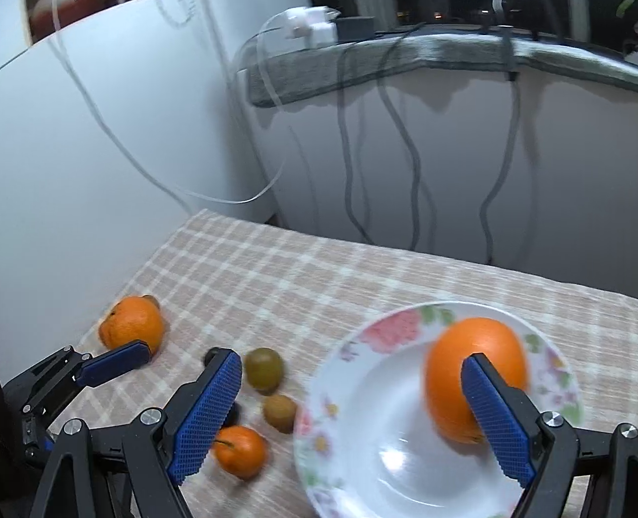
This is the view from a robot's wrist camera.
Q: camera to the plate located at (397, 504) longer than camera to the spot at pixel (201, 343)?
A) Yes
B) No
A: B
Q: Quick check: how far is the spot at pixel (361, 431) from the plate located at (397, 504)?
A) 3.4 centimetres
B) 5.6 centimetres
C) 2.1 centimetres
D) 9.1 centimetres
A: B
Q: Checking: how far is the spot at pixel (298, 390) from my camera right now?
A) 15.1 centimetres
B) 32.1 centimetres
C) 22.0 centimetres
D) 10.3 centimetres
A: C
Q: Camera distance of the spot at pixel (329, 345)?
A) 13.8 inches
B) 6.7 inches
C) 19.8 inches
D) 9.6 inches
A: D
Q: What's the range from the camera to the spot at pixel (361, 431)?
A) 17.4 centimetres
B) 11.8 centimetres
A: A
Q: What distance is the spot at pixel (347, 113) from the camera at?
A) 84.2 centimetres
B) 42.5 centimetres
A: B
